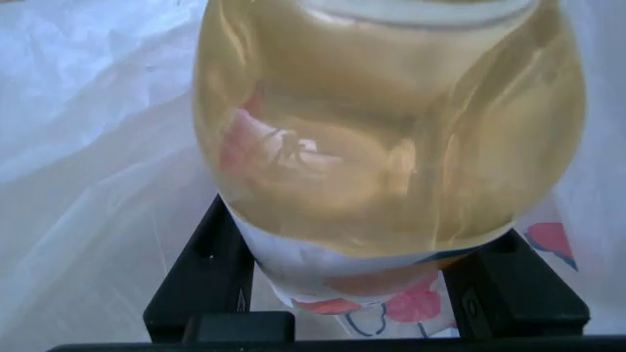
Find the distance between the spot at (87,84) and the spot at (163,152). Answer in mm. 58
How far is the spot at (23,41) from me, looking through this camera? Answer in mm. 183
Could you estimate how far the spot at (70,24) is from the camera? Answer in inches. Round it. 7
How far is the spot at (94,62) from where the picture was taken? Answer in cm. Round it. 18
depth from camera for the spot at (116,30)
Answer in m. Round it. 0.19
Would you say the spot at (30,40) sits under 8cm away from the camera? no
